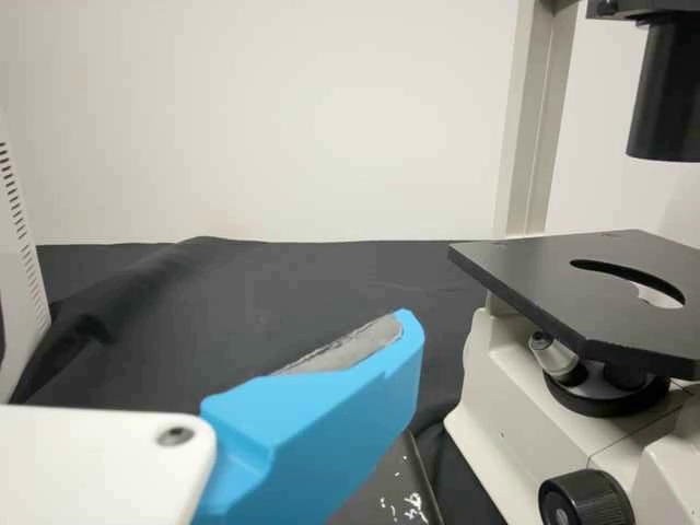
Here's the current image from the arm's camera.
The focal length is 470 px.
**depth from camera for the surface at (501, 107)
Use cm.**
approx. 94 centimeters

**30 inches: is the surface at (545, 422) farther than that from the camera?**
no

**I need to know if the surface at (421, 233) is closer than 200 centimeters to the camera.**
yes

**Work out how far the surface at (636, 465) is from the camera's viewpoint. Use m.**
approx. 0.28 meters

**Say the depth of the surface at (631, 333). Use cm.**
approx. 25 centimeters

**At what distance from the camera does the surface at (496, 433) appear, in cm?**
approx. 40 centimeters

